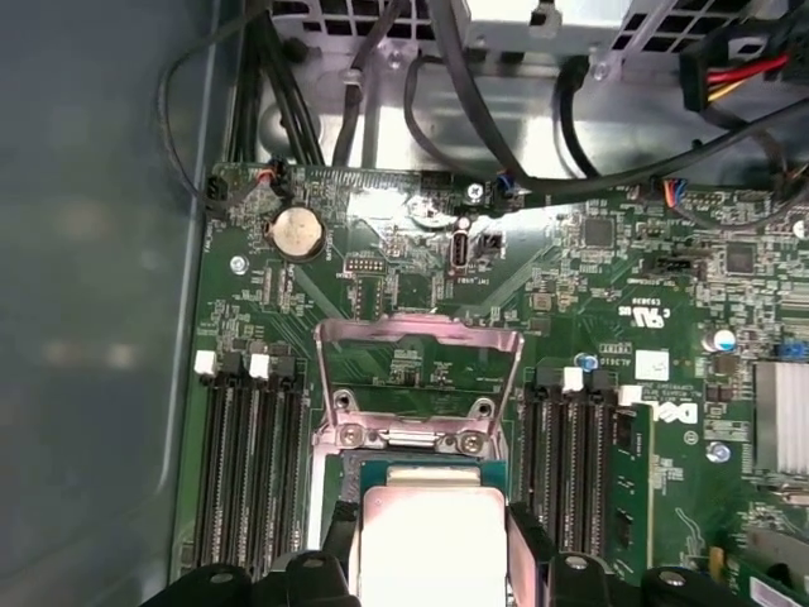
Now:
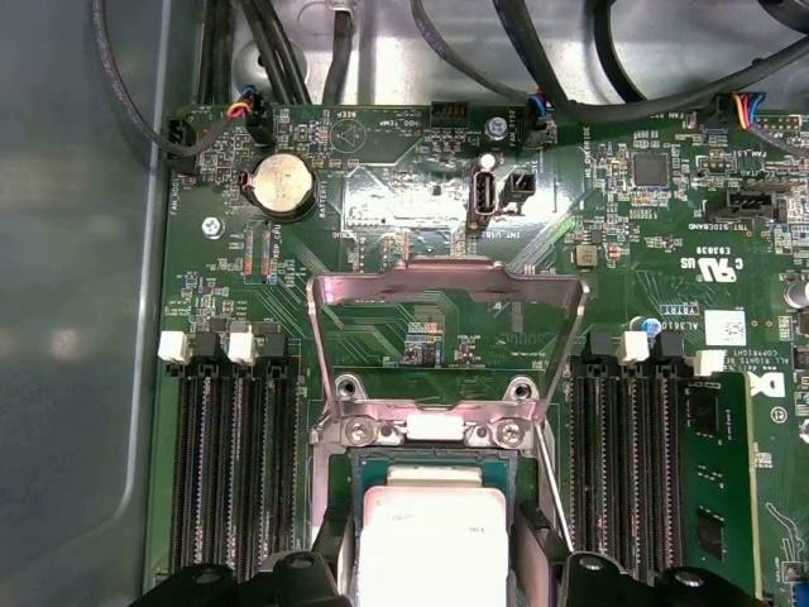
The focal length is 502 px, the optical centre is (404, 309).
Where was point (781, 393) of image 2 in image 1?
[694, 420]
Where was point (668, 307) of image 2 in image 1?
[606, 346]
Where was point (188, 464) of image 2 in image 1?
[212, 457]
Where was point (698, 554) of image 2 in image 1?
[615, 546]
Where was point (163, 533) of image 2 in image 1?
[189, 511]
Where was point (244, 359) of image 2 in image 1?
[262, 376]
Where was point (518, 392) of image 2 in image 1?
[481, 410]
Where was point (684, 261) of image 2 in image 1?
[621, 309]
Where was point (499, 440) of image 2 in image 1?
[463, 449]
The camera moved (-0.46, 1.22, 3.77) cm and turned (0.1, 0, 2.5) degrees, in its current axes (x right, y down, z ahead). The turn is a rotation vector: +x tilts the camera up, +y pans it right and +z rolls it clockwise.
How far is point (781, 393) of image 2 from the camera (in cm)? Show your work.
Match in image 1: (694, 420)
Lens distortion: small
Corrected for the turn = (694, 420) rotated by (-0.1, 0, -2.5) degrees = (699, 408)
Disparity in x = 699 - 781 = -82 px
Pixels from centre = 699 - 404 = 295 px
Depth = (focal length * move right - pixels from centre * move ahead) / disparity = (502 * (-0.46) - 295 * 3.77) / (-82) = (-230.92 - 1112.15) / (-82) = -1343.07 / (-82) = 16.4 cm
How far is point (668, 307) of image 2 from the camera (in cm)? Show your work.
Match in image 1: (606, 346)
Lens distortion: small
Corrected for the turn = (606, 346) rotated by (-0.1, 0, -2.5) degrees = (607, 338)
Disparity in x = 607 - 668 = -61 px
Pixels from centre = 607 - 404 = 203 px
Depth = (focal length * move right - pixels from centre * move ahead) / disparity = (502 * (-0.46) - 203 * 3.77) / (-61) = (-230.92 - 765.31) / (-61) = -996.23 / (-61) = 16.3 cm
